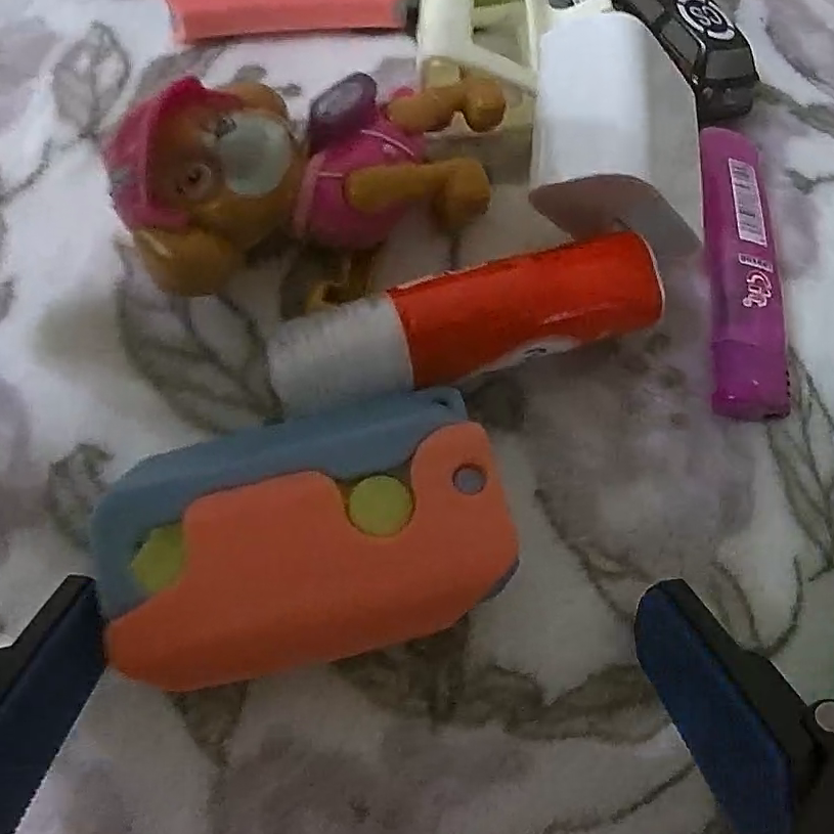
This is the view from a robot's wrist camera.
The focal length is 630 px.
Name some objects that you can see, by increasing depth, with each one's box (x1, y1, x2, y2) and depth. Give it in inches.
orange and blue toy: [90, 389, 518, 692]; 3.8 in
white plastic container: [530, 12, 703, 262]; 4.0 in
red and white tube: [267, 231, 664, 413]; 4.2 in
toy dog figurine: [106, 74, 506, 306]; 4.3 in
purple tube: [699, 127, 790, 420]; 4.6 in

